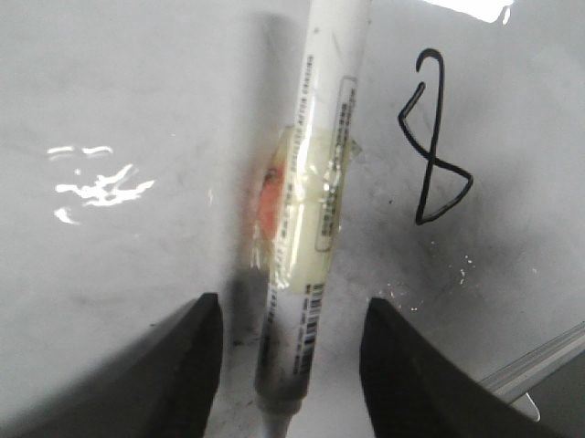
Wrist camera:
distance camera the spot at (x=30, y=192)
[centimeters] Just the number.
9.3

distance camera the spot at (x=256, y=198)
[centimeters] Just the number.
12.6

distance camera the spot at (x=289, y=270)
[centimeters] Just the number.
10.9

